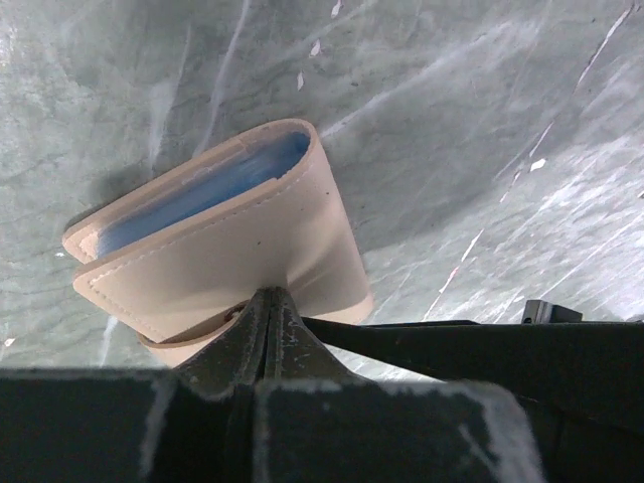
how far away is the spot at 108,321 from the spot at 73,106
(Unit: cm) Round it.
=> 9 cm
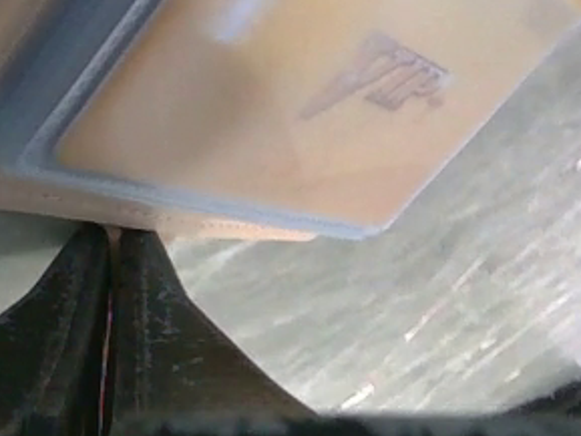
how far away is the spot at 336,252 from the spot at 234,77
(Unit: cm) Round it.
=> 11 cm
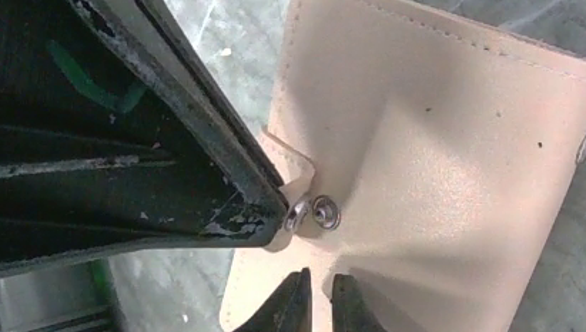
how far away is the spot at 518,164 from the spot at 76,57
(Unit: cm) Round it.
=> 8 cm
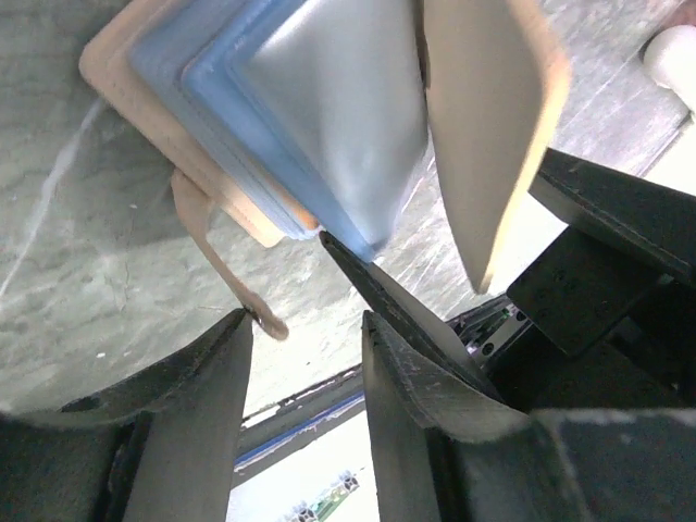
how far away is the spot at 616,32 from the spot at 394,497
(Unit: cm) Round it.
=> 30 cm
